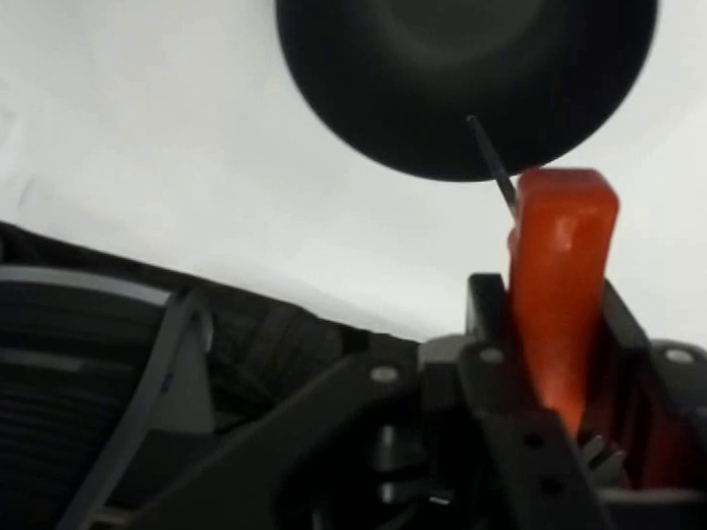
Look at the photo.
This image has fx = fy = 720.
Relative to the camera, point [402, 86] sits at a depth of 309 mm.
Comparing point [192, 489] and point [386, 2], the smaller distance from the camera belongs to point [192, 489].
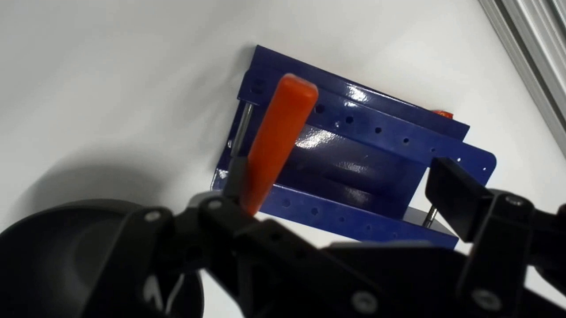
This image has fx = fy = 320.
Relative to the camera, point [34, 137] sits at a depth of 251 mm.
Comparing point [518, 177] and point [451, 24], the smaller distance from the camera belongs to point [451, 24].
